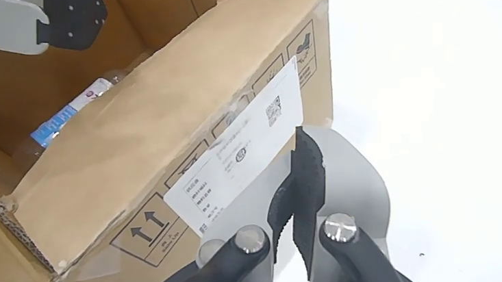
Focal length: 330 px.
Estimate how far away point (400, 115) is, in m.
0.358
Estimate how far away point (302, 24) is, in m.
0.217
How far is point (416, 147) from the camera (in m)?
0.336
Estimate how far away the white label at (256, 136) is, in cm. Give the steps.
Actual span ≈ 12.3 cm
Endpoints: (181, 217), (299, 90)
Apparent span = √((299 − 181)² + (217 − 90)²) = 173 px
Distance from the camera = focal length × actual span / apparent span = 330 × 12.3 / 173 = 23.5 cm
